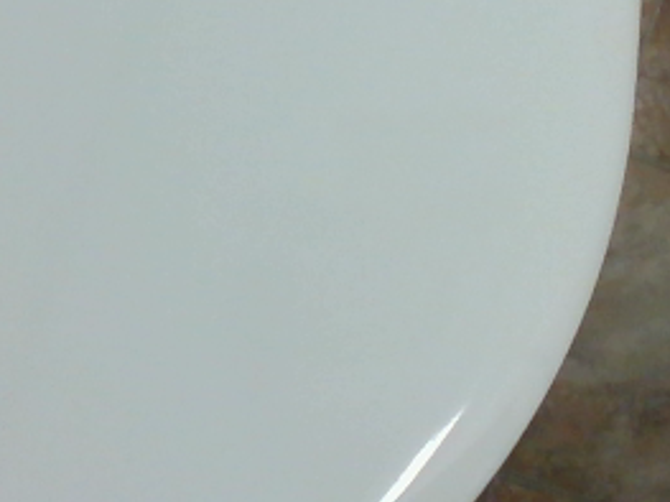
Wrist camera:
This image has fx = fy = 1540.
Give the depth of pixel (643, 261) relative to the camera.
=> 40.5 inches
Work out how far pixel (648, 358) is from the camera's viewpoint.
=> 41.0 inches
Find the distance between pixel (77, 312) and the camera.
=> 17.8 inches
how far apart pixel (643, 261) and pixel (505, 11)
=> 24.1 inches
